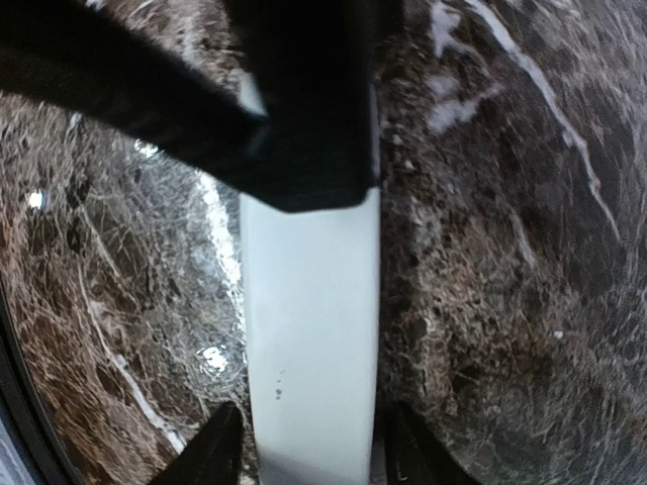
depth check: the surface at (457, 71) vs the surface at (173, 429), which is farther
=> I'd go with the surface at (173, 429).
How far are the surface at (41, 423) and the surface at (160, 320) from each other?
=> Roughly 10.9 centimetres in a straight line.
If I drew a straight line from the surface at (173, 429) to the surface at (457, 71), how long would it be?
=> About 15.1 centimetres, straight-line.
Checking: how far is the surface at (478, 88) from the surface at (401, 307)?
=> I get 6.7 centimetres.
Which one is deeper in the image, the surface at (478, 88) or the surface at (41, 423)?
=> That's the surface at (41, 423).
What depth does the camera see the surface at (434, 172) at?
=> Approximately 8.9 centimetres.
